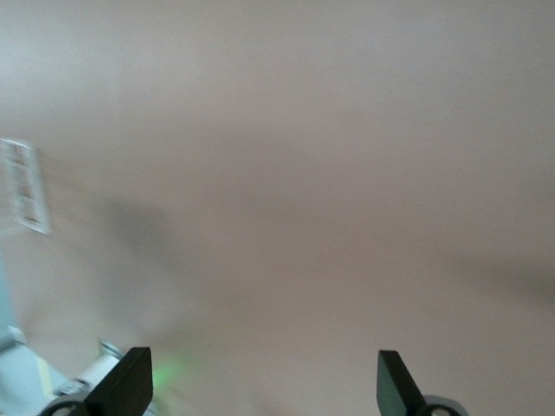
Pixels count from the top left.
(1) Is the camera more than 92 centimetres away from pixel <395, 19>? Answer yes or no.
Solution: No.
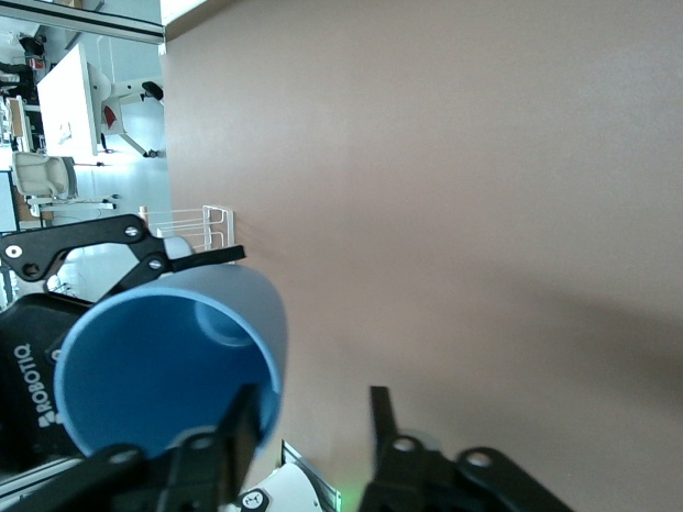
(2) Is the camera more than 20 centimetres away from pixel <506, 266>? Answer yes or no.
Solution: Yes.
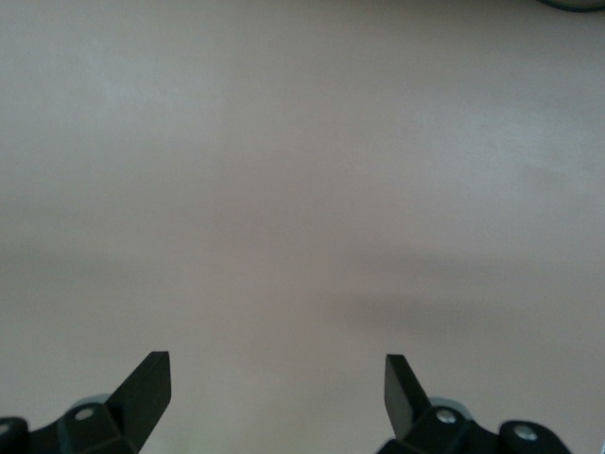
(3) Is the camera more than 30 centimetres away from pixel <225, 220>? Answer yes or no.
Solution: Yes.
